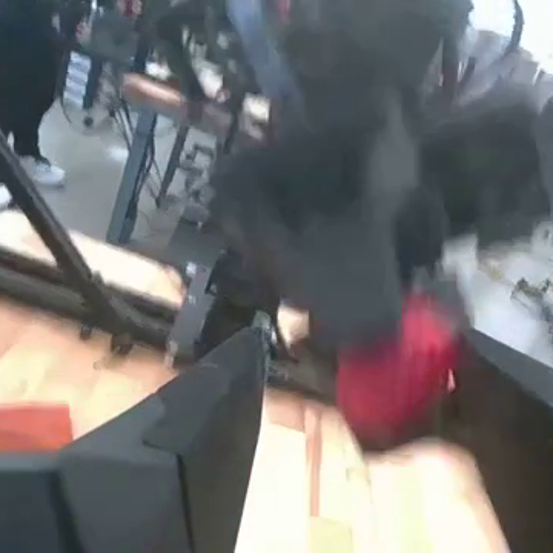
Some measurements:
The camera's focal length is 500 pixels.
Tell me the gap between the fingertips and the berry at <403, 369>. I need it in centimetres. 1.2 cm
